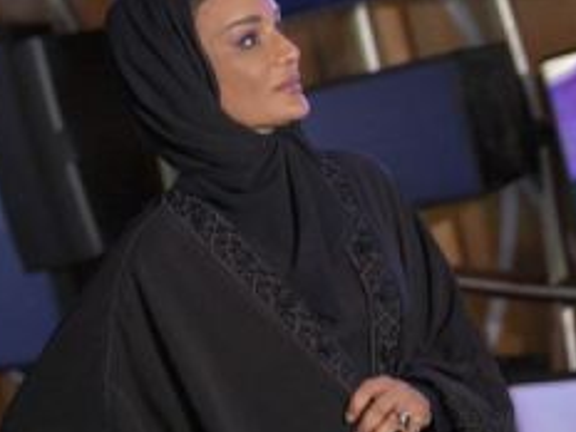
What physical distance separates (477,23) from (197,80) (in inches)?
47.9

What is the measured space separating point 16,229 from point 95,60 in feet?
1.29

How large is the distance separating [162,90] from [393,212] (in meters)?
0.32

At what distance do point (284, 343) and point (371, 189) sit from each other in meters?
0.24

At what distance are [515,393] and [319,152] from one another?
86 centimetres

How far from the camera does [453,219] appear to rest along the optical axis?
3.20 metres

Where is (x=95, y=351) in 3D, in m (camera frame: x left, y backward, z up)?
(0.22, -1.98, -0.16)

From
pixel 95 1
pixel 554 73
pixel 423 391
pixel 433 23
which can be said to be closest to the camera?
pixel 423 391

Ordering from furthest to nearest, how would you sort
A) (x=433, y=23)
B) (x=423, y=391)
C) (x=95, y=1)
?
(x=95, y=1) > (x=433, y=23) > (x=423, y=391)

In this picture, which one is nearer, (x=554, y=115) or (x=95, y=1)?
(x=554, y=115)

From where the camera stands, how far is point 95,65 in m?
3.58

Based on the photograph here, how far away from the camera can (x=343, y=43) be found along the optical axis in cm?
337

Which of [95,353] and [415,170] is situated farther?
[415,170]

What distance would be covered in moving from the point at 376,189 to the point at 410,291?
13 centimetres

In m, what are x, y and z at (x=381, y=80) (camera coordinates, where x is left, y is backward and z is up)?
(-0.16, -2.87, 0.23)

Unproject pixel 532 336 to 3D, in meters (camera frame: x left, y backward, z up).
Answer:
(-0.44, -3.11, -0.22)

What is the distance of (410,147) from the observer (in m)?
2.84

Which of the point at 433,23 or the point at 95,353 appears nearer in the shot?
the point at 95,353

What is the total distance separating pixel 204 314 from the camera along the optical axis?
6.36ft

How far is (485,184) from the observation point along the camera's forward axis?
277 cm

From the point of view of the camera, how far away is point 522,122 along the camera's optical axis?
2868mm

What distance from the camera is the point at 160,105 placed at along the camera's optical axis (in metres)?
1.97

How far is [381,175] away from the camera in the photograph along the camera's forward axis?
2081 millimetres
